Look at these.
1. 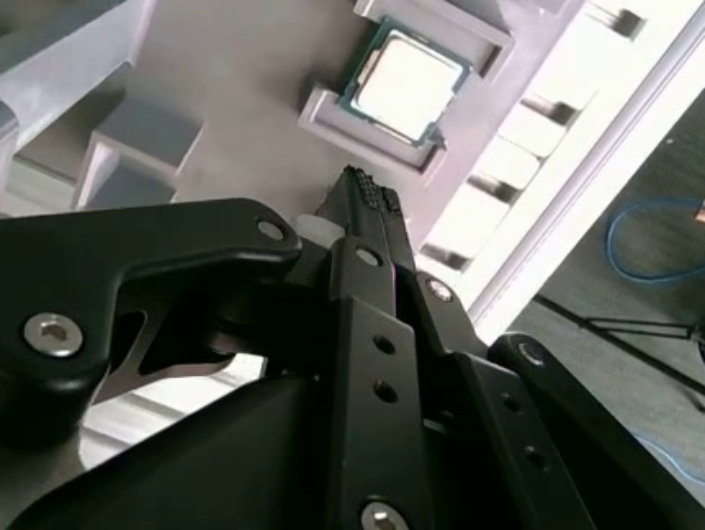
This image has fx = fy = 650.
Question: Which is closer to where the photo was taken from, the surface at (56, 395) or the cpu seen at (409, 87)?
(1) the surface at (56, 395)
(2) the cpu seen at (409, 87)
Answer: 1

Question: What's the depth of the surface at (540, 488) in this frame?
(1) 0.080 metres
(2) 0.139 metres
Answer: 1

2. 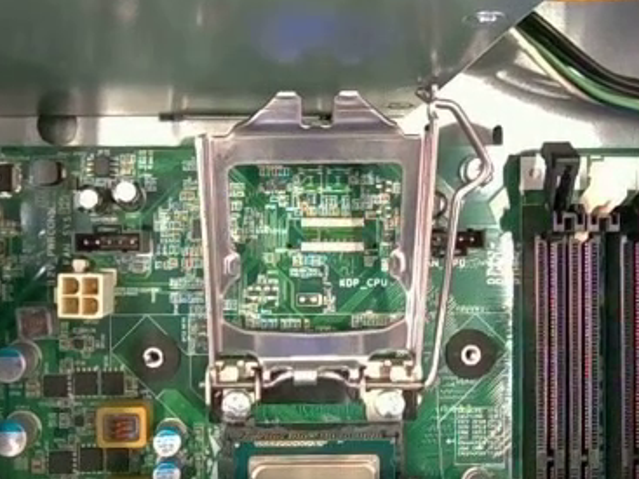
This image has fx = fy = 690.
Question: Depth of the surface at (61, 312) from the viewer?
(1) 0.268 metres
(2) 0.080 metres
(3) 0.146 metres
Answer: 3

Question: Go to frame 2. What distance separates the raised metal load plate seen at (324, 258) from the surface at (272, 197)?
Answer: 0.019 metres

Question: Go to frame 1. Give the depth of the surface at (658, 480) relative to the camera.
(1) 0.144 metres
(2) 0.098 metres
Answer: 2

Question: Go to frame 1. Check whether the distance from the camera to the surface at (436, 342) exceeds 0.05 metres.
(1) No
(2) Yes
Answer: 2

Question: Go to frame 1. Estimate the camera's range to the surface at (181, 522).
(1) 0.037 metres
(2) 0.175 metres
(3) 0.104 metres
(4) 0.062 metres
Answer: 4

